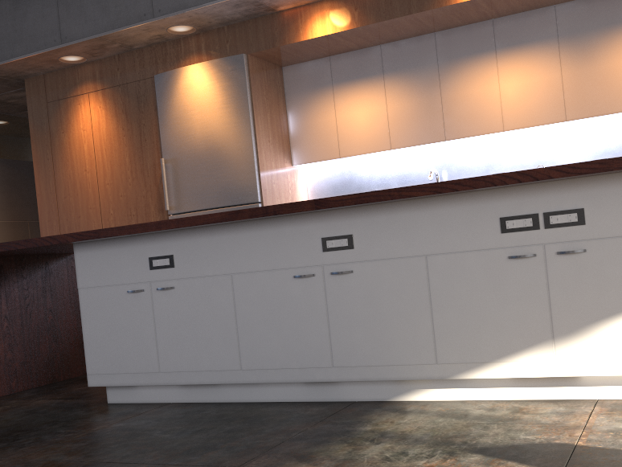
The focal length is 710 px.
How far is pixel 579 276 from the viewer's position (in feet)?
9.16

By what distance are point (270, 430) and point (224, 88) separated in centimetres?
377

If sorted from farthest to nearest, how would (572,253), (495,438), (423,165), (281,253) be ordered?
(423,165) > (281,253) > (572,253) > (495,438)

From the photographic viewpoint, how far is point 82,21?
6.23 m

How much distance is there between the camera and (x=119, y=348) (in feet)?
13.0

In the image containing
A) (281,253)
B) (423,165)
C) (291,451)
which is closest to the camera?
(291,451)

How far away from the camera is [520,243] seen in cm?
290

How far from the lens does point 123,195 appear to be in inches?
264

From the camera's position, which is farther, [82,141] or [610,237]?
[82,141]

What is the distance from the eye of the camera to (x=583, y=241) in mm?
2781

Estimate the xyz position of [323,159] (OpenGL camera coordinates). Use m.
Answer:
(0.11, 0.65, -6.34)

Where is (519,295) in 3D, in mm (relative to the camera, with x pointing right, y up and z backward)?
(872, -258, -2908)

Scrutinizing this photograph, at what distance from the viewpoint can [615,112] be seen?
16.9 ft

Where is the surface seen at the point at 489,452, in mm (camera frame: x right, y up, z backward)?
(585, -722, -2281)

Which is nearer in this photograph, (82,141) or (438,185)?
(438,185)

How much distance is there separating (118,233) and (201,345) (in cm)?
72

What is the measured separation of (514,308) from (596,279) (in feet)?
1.16

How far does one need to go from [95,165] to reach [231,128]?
1588 millimetres

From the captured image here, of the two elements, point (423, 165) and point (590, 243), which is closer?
point (590, 243)

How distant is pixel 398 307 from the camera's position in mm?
3171

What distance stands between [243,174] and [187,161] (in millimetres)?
578

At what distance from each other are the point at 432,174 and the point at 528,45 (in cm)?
125

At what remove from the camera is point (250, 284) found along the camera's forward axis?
3.55 m
